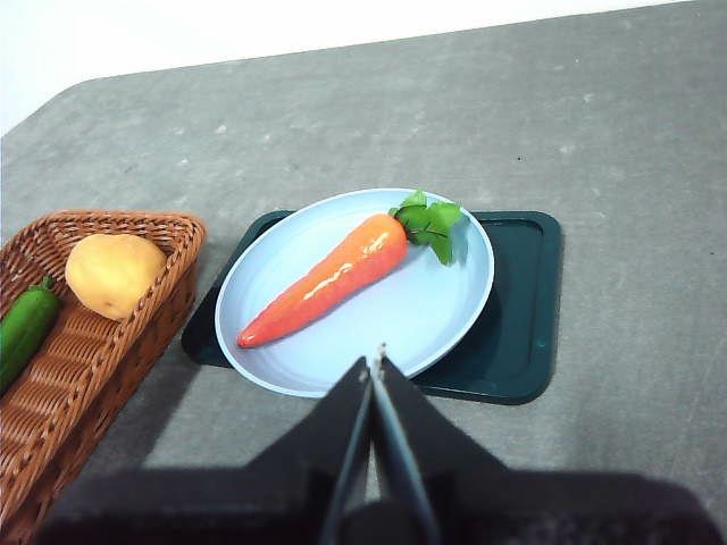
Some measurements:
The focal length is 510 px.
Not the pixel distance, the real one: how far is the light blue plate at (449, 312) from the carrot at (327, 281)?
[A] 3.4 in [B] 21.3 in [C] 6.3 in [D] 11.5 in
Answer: [A] 3.4 in
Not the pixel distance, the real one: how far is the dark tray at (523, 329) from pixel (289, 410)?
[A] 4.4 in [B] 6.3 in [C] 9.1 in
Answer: [B] 6.3 in
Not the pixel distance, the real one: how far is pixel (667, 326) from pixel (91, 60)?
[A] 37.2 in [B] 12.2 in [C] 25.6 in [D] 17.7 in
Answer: [A] 37.2 in
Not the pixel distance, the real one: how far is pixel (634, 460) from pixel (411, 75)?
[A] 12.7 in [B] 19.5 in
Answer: [B] 19.5 in
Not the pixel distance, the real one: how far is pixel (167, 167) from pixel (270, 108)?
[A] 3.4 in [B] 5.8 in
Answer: [B] 5.8 in
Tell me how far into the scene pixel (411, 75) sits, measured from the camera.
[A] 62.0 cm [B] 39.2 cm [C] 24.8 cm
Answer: [A] 62.0 cm
